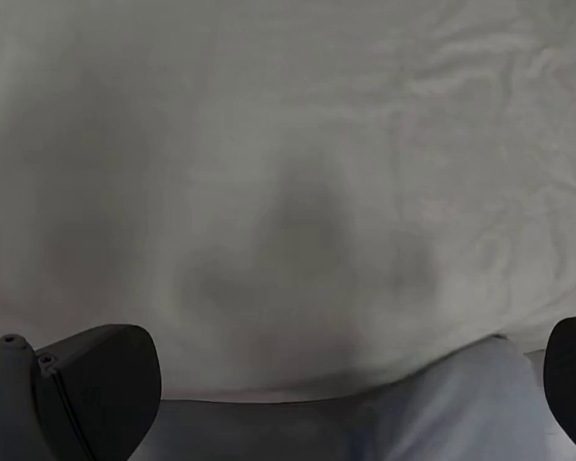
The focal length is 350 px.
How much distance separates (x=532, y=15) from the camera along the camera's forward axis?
347 mm

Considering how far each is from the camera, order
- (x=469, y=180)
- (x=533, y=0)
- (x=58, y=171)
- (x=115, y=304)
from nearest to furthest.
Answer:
(x=115, y=304) < (x=58, y=171) < (x=469, y=180) < (x=533, y=0)

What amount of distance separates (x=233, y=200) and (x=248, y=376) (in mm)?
107

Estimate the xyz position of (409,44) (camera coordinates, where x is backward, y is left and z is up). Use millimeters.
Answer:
(-300, -119, 185)

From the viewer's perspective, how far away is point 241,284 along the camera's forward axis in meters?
0.205

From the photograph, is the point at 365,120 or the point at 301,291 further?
the point at 365,120

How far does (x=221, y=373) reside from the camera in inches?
7.44

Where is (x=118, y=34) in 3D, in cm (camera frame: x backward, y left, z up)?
(-27.7, 17.2, 17.3)

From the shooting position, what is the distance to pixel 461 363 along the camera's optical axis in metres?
0.203

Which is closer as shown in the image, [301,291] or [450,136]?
[301,291]

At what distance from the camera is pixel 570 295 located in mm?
217

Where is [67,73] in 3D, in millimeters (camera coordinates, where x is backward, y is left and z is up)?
(-255, 204, 122)

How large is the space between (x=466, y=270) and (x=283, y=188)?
0.136 metres

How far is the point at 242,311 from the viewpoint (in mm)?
199

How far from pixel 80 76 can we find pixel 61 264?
0.538ft

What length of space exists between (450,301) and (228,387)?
14.6 centimetres

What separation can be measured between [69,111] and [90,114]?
0.022 m

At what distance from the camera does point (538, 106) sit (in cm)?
28.1

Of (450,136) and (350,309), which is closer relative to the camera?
(350,309)

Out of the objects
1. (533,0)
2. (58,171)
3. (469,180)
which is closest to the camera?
(58,171)

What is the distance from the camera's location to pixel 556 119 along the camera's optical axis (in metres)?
0.277

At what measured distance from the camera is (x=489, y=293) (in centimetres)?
21.3

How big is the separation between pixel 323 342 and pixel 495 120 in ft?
0.801
